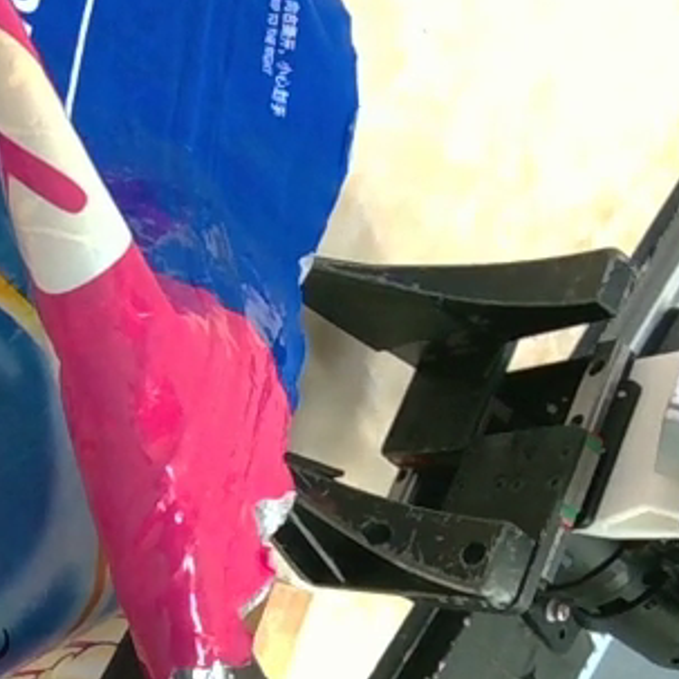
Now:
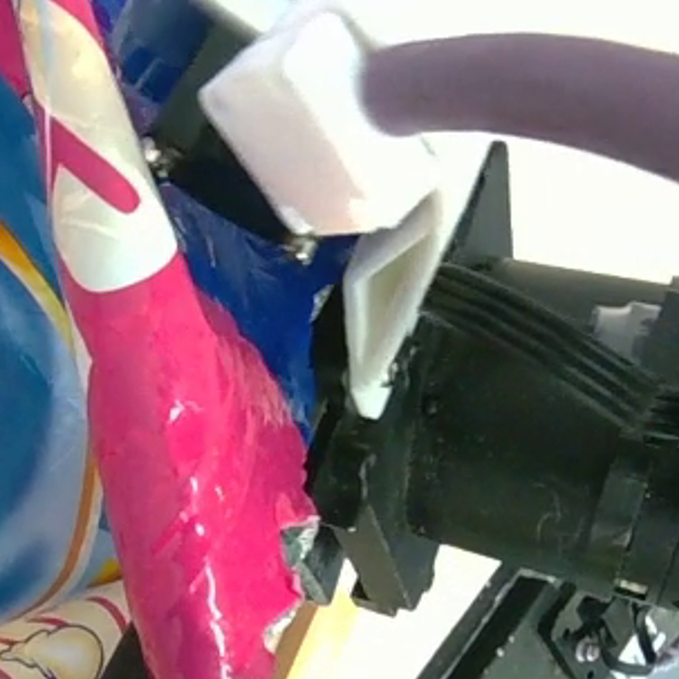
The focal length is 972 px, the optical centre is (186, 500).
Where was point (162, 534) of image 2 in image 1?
moved
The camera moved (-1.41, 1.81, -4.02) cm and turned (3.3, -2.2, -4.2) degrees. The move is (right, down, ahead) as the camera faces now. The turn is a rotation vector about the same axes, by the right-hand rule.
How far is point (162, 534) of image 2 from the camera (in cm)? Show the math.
In image 1: it moved, so can't triangulate
Depth by eye ≈ 9.2 cm
